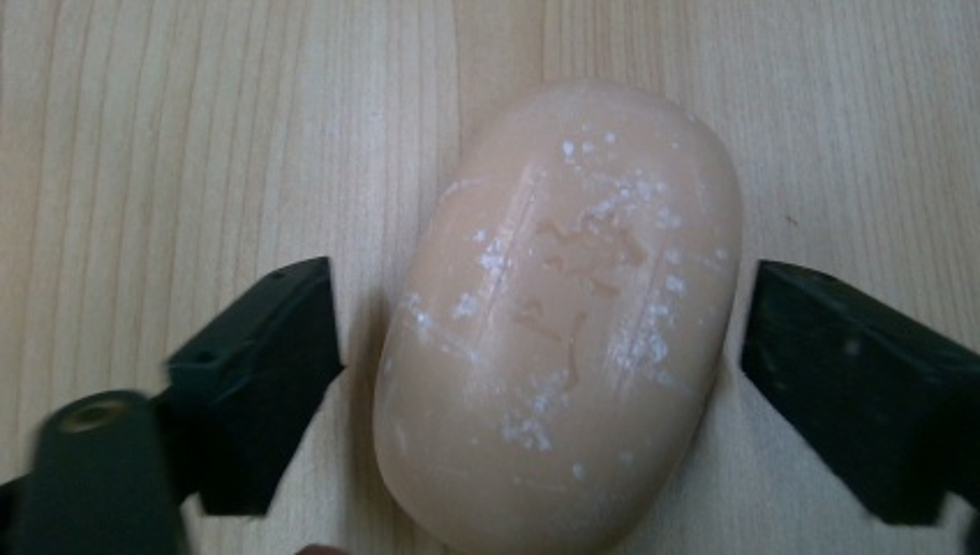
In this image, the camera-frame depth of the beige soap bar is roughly 8.4 cm.
